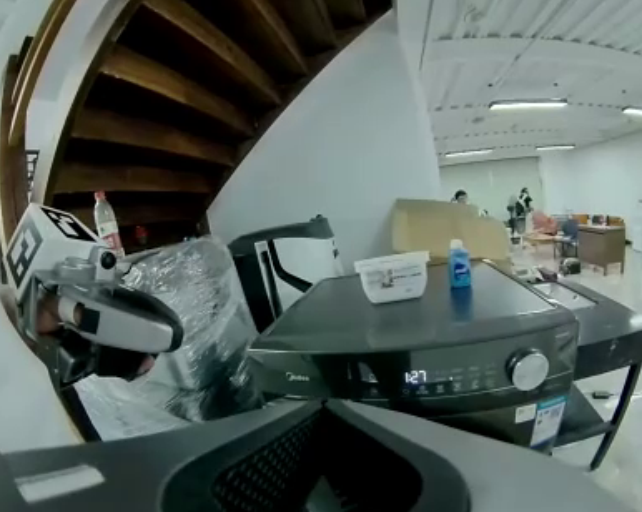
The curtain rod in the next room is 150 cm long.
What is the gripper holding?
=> Nothing
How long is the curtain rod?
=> The curtain rod is 150 cm long.
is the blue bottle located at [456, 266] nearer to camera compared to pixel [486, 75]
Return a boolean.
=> true
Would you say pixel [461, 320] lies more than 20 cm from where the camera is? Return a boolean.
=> true
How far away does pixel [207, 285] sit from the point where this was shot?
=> approximately 77.1 cm
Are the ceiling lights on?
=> Yes, they are on
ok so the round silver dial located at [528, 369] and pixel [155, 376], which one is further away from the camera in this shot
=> pixel [155, 376]
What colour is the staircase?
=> Brown
